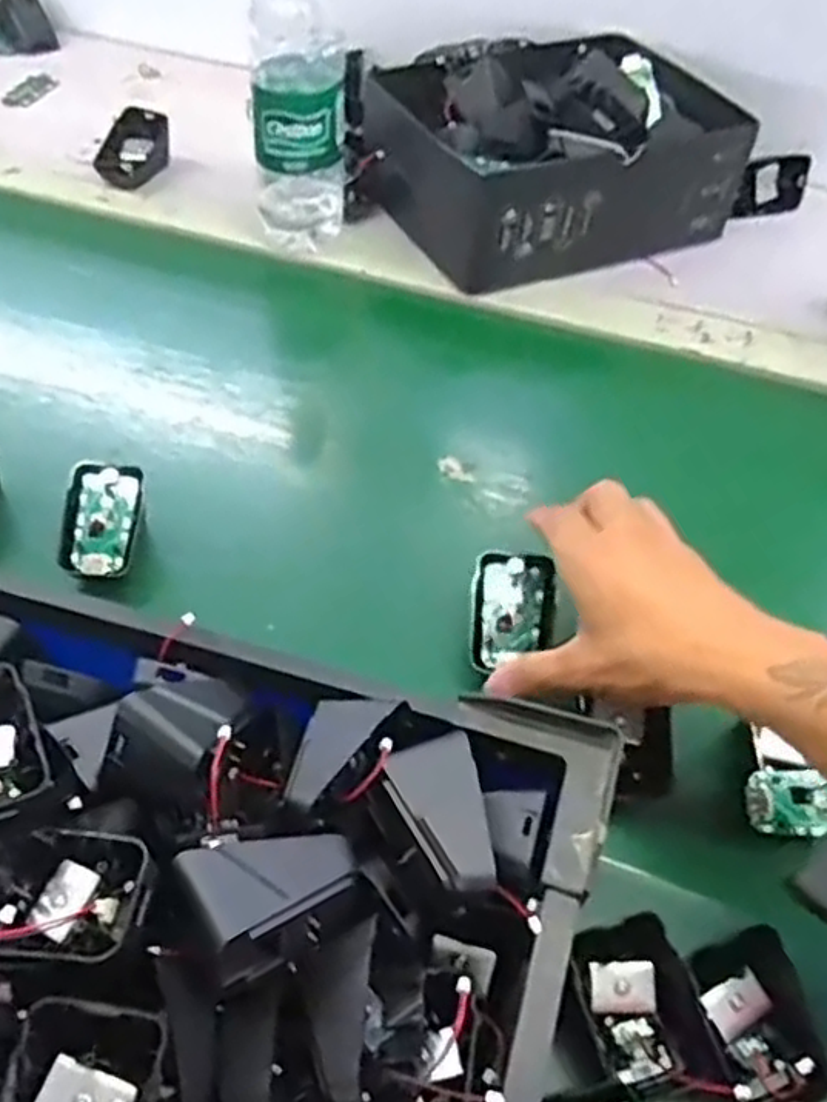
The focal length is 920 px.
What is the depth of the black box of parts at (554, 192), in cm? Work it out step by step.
Edge pixels: (368, 197), (750, 116)
Actual span ≈ 30.8 cm
Span in the image = sqrt((750 - 368)^2 + (197 - 116)^2) = 390 px
Depth = focal length * actual span / span in the image = 920 * 30.8 / 390 = 72.7 cm
